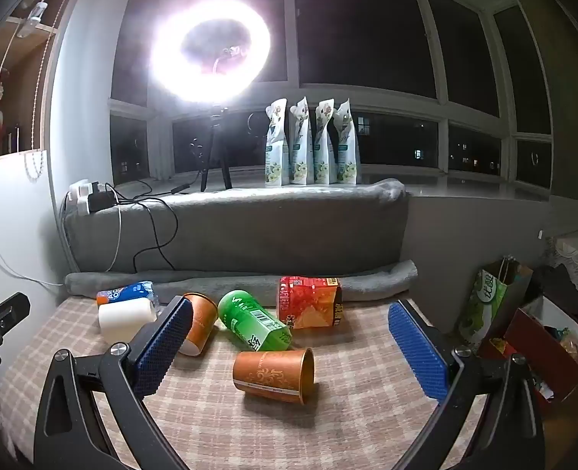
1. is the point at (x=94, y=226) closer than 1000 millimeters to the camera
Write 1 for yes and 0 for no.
1
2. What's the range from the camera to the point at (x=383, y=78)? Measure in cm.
102.4
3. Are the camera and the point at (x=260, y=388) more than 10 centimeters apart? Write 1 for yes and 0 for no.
1
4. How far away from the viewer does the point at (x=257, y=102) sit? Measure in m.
1.044
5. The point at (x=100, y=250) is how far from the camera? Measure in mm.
441
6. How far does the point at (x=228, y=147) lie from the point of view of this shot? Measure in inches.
45.4
